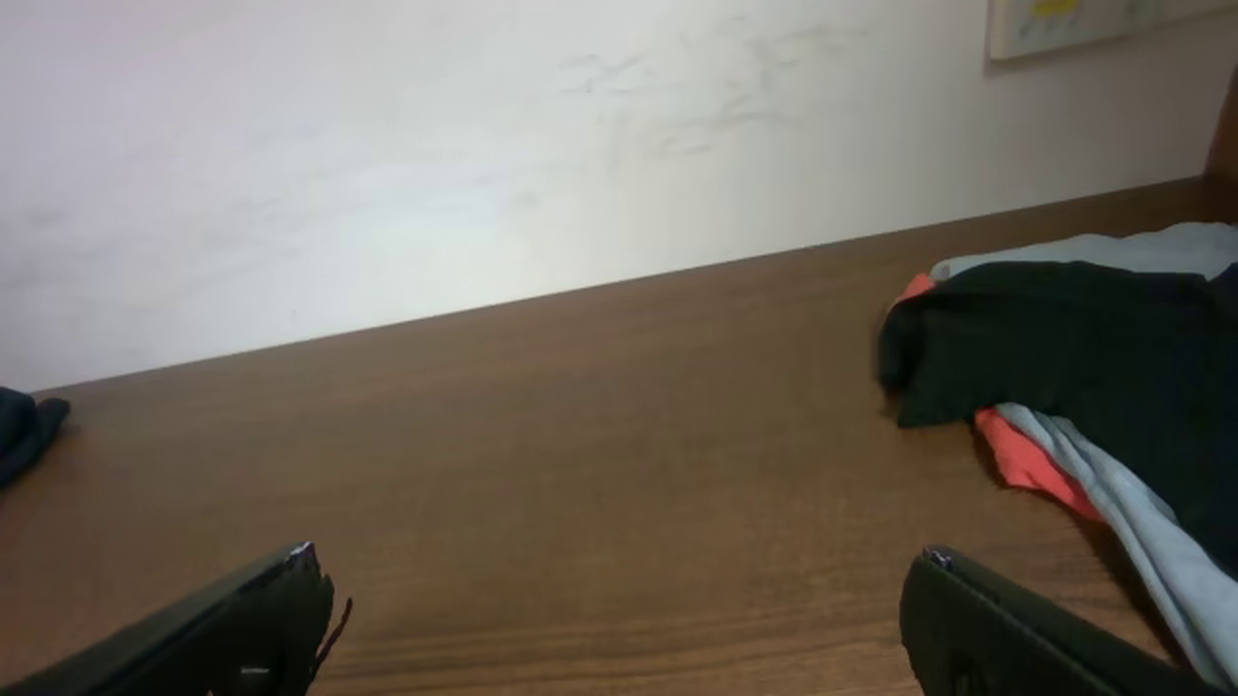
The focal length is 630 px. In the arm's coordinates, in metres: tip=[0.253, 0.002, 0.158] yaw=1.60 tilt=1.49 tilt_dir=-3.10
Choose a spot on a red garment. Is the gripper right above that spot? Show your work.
Red garment: at (1030, 470)
Going straight down, the gripper lands: below the picture
Offset right in the picture ≈ 0.174 m
Offset up in the picture ≈ 0.171 m
Picture right, in the arm's axes = (cos(yaw), sin(yaw)) = (cos(1.60), sin(1.60)) = (-0.029, 1.000)
Picture up, in the arm's axes = (-sin(yaw), cos(yaw)) = (-1.000, -0.029)
Move = offset right · picture right + offset up · picture up = 0.174 · (-0.029, 1.000) + 0.171 · (-1.000, -0.029) = (-0.176, 0.169) m
Goal = tip + move = (0.253, 0.002) + (-0.176, 0.169) = (0.077, 0.171) m
Distance to move = √((-0.176)² + 0.169²) = 0.244 m
Lined up (within 0.02 m)? 0.244 ≥ 0.02, so no
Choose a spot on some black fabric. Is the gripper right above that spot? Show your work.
Black fabric: at (1097, 345)
Going straight down, the gripper lands: below the picture
Offset right in the picture ≈ 0.241 m
Offset up in the picture ≈ 0.232 m
Picture right, in the arm's axes = (cos(yaw), sin(yaw)) = (cos(1.60), sin(1.60)) = (-0.029, 1.000)
Picture up, in the arm's axes = (-sin(yaw), cos(yaw)) = (-1.000, -0.029)
Move = offset right · picture right + offset up · picture up = 0.241 · (-0.029, 1.000) + 0.232 · (-1.000, -0.029) = (-0.239, 0.234) m
Goal = tip + move = (0.253, 0.002) + (-0.239, 0.234) = (0.014, 0.236) m
Distance to move = √((-0.239)² + 0.234²) = 0.334 m
Lined up (within 0.02 m)? 0.334 ≥ 0.02, so no
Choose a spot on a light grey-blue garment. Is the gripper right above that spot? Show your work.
Light grey-blue garment: at (1192, 590)
Going straight down, the gripper lands: below the picture
Offset right in the picture ≈ 0.188 m
Offset up in the picture ≈ 0.094 m
Picture right, in the arm's axes = (cos(yaw), sin(yaw)) = (cos(1.60), sin(1.60)) = (-0.029, 1.000)
Picture up, in the arm's axes = (-sin(yaw), cos(yaw)) = (-1.000, -0.029)
Move = offset right · picture right + offset up · picture up = 0.188 · (-0.029, 1.000) + 0.094 · (-1.000, -0.029) = (-0.099, 0.185) m
Goal = tip + move = (0.253, 0.002) + (-0.099, 0.185) = (0.154, 0.187) m
Distance to move = √((-0.099)² + 0.185²) = 0.210 m
Lined up (within 0.02 m)? 0.210 ≥ 0.02, so no
